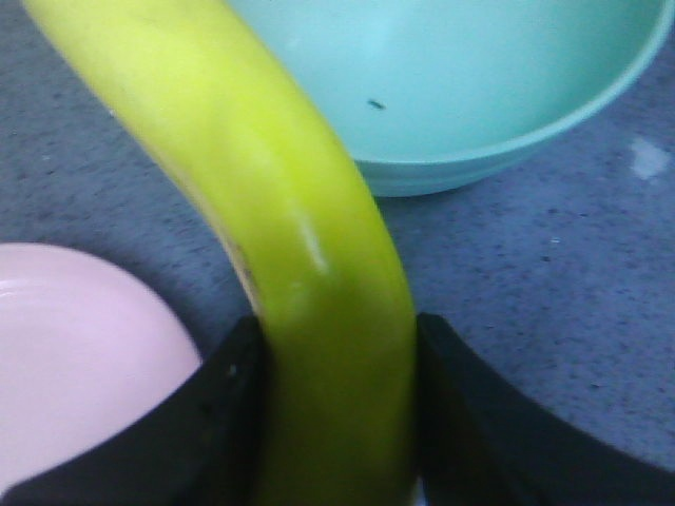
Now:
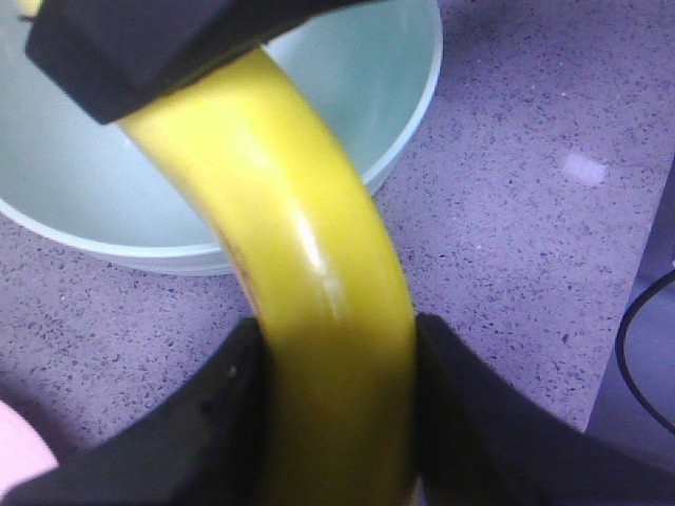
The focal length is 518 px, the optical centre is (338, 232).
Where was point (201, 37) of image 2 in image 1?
moved
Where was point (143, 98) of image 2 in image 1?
moved
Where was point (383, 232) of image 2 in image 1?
moved
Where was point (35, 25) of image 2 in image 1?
moved
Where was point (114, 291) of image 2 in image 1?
hidden
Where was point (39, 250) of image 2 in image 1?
hidden
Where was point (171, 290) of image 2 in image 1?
hidden
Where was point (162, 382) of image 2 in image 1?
hidden
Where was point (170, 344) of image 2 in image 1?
hidden
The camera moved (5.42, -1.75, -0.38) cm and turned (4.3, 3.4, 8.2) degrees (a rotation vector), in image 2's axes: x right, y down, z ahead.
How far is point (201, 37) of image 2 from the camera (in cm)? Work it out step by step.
Match in image 1: it moved, so can't triangulate
Depth by eye ≈ 7.5 cm
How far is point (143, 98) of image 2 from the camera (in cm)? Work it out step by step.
Match in image 1: it moved, so can't triangulate
Depth by eye ≈ 8.5 cm
